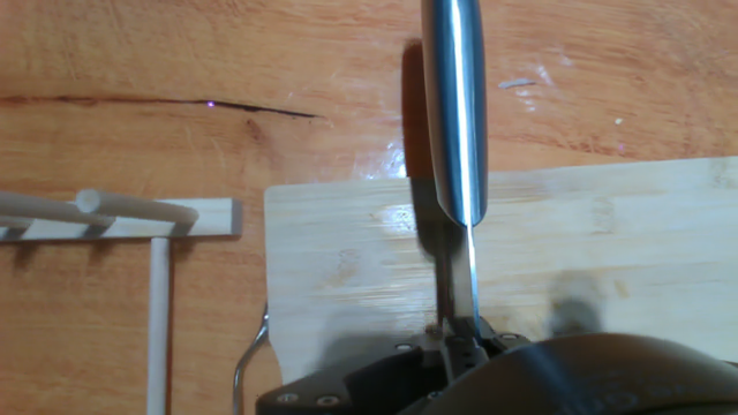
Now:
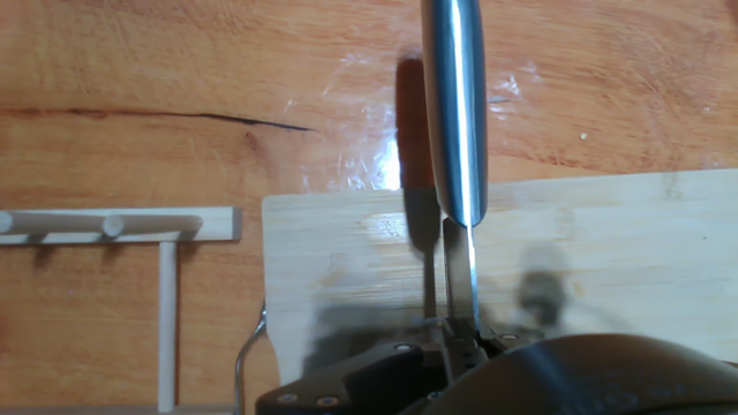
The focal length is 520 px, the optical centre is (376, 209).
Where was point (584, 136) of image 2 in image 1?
[618, 121]
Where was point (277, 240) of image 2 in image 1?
[281, 235]
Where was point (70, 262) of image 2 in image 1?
[54, 262]
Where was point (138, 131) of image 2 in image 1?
[131, 120]
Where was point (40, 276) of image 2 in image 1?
[21, 277]
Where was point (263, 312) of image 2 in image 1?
[265, 317]
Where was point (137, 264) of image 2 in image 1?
[127, 264]
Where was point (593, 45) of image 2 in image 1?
[625, 24]
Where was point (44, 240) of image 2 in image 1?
[24, 235]
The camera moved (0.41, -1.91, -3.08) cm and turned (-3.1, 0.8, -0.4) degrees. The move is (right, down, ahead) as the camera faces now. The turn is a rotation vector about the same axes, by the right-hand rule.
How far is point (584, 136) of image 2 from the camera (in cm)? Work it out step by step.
In image 1: (618, 121)
Lens distortion: small
Without the rotation = (618, 121) rotated by (3.1, -0.8, 0.4) degrees = (612, 94)
Shift in y = 94 - 136 = -42 px
Pixels from centre = 94 - 209 = -115 px
Depth = (focal length * move down - pixels from centre * move ahead) / shift = (520 * (-1.91) - (-115) * (-3.08)) / (-42) = (-993.2 - 354.2) / (-42) = -1347.4 / (-42) = 32.1 cm
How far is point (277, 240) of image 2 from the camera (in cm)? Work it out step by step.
In image 1: (281, 235)
Lens distortion: small
Without the rotation = (281, 235) rotated by (3.1, -0.8, 0.4) degrees = (274, 206)
Shift in y = 206 - 240 = -34 px
Pixels from centre = 206 - 209 = -3 px
Depth = (focal length * move down - pixels from centre * move ahead) / shift = (520 * (-1.91) - (-3) * (-3.08)) / (-34) = (-993.2 - 9.24) / (-34) = -1002.44 / (-34) = 29.5 cm
